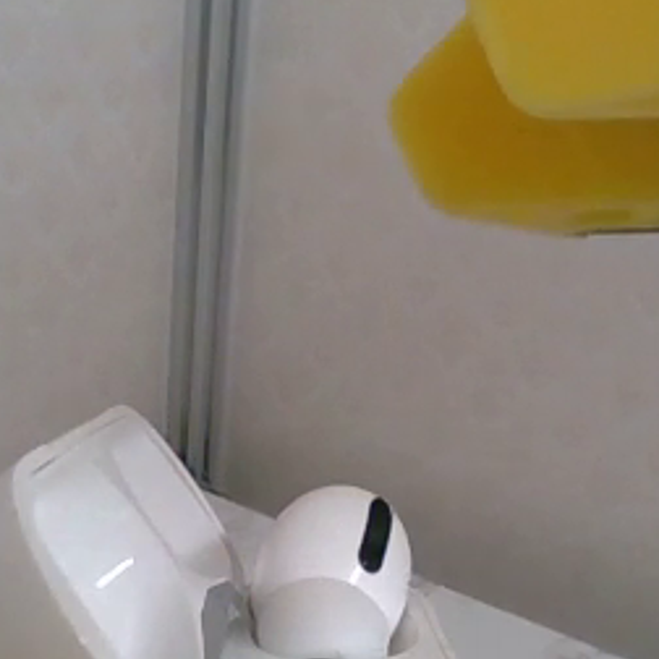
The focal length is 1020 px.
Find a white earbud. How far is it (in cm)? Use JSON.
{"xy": [330, 571], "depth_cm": 9.1}
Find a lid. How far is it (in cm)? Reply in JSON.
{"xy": [64, 605], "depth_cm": 5.4}
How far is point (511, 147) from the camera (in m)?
0.119
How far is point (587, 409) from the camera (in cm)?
71.0
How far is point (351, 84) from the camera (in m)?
0.714
